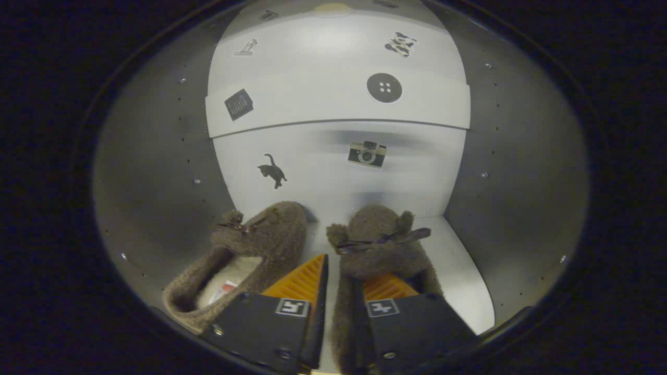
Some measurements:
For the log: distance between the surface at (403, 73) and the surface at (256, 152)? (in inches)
8.5 in

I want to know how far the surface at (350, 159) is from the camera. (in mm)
202 mm

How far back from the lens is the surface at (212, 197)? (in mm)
192 mm

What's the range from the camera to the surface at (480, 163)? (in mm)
151 mm

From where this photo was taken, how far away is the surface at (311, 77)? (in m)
0.148 m

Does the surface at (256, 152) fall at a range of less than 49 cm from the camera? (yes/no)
yes

